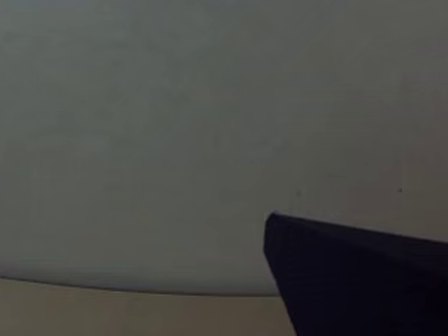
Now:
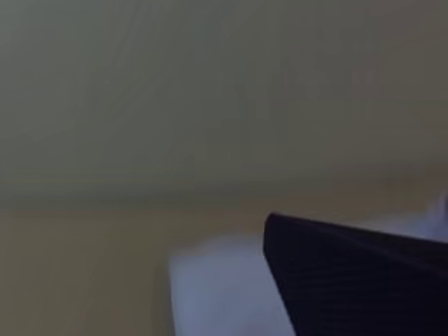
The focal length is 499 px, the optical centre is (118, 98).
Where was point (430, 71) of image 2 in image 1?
[441, 216]
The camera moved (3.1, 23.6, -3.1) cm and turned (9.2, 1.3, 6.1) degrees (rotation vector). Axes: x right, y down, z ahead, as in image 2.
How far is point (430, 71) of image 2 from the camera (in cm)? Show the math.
Match in image 1: (441, 216)
Lens distortion: too large to triangulate
Depth by eye: about 56.4 cm
